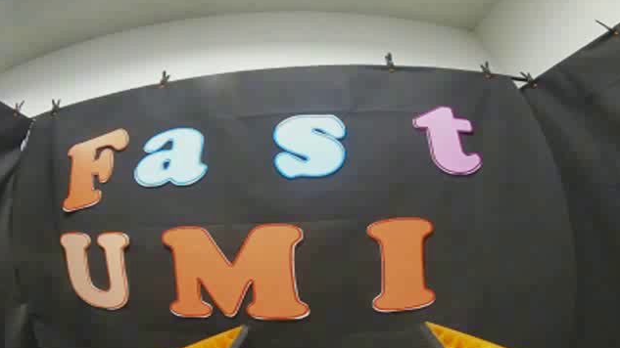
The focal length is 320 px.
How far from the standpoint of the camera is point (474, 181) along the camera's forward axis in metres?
0.791

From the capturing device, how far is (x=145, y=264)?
71.3 cm

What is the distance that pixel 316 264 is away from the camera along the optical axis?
0.707 m

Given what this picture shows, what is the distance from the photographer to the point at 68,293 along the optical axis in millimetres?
679

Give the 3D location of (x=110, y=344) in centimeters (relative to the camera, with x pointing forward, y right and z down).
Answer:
(62.5, -56.3, 49.6)

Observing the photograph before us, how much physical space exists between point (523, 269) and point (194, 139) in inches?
38.85

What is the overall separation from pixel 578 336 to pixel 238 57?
2193mm

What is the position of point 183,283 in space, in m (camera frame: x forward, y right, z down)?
(0.688, -0.310, 0.291)

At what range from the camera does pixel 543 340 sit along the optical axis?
60.1cm

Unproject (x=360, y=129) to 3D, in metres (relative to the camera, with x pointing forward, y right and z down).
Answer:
(0.847, 0.134, -0.139)

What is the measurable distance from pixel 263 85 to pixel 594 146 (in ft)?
3.349

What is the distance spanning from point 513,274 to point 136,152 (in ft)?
3.662

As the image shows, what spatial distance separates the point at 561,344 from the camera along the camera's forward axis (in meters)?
0.586

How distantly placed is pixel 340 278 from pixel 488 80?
88.4cm

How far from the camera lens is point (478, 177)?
796 millimetres

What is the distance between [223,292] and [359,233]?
1.186 feet

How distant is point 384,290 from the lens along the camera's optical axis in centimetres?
68.3

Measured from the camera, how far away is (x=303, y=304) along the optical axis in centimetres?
67.1
